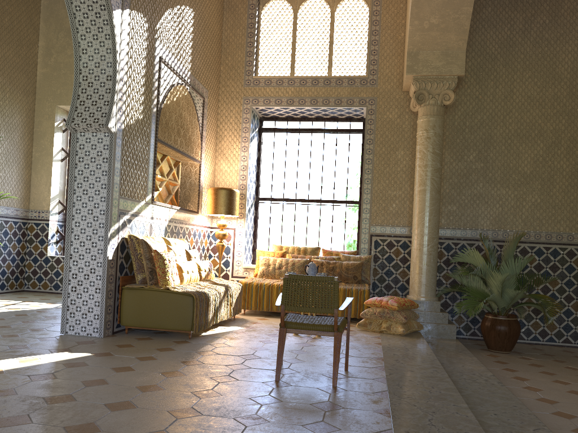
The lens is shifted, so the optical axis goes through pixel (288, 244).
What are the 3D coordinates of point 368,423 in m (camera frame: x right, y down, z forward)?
(0.69, 1.56, 4.35)

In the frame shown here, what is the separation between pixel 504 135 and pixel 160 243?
8082 millimetres

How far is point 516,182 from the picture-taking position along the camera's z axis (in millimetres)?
11351

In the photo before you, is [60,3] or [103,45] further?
[60,3]

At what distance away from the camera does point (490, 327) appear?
994 cm

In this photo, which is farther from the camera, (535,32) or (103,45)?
(535,32)

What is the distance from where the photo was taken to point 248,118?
12378mm

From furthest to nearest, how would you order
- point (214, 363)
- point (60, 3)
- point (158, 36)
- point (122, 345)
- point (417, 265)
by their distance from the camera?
point (60, 3), point (417, 265), point (158, 36), point (122, 345), point (214, 363)

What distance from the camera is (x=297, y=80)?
12.2m

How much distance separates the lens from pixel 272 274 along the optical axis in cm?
1140

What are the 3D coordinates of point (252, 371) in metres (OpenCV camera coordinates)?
(-0.44, 1.52, 5.98)

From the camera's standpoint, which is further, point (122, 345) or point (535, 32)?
point (535, 32)

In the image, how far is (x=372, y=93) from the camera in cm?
1191

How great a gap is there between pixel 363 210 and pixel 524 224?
11.9 ft

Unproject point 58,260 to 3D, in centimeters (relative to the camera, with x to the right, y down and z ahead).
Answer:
(-606, 43, 1314)

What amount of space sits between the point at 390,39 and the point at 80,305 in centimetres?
910

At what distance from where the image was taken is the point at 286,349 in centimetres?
737

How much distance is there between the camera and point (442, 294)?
10945mm

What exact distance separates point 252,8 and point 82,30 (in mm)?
6003

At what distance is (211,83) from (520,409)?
960 centimetres

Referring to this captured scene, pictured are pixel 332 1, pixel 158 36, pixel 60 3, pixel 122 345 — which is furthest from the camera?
pixel 60 3

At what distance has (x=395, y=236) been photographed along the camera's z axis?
11.8 metres

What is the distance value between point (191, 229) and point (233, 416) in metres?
7.14
